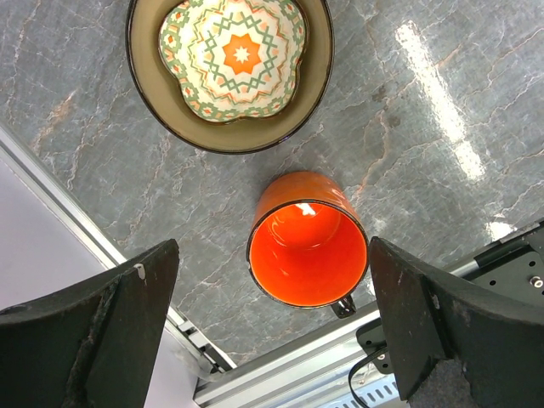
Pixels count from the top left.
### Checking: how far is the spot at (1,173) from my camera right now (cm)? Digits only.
30.4

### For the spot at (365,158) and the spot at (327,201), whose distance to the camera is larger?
spot at (365,158)

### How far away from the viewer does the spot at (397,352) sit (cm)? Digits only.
11.5

